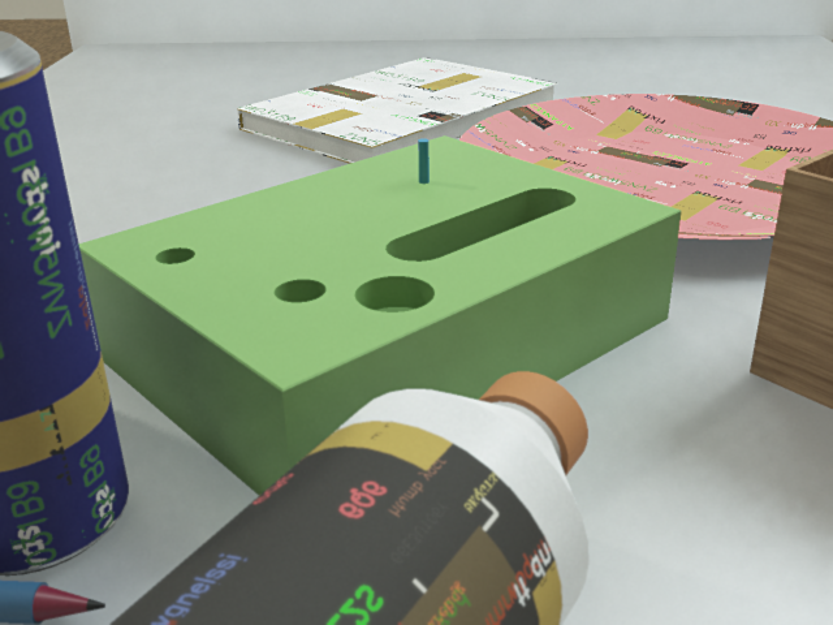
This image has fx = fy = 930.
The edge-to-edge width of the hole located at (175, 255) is 1.3 centimetres.
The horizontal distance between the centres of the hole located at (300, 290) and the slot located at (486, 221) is 8.2 centimetres.
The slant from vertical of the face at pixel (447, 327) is 0 degrees.
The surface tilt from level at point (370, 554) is 18 degrees.
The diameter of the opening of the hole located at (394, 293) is 2.5 centimetres.
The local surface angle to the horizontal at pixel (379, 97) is 0 degrees.
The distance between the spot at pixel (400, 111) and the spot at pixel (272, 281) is 30.8 centimetres.
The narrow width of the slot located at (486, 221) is 2.2 centimetres.
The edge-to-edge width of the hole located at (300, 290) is 1.6 centimetres.
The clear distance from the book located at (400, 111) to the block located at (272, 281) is 9.2 centimetres.
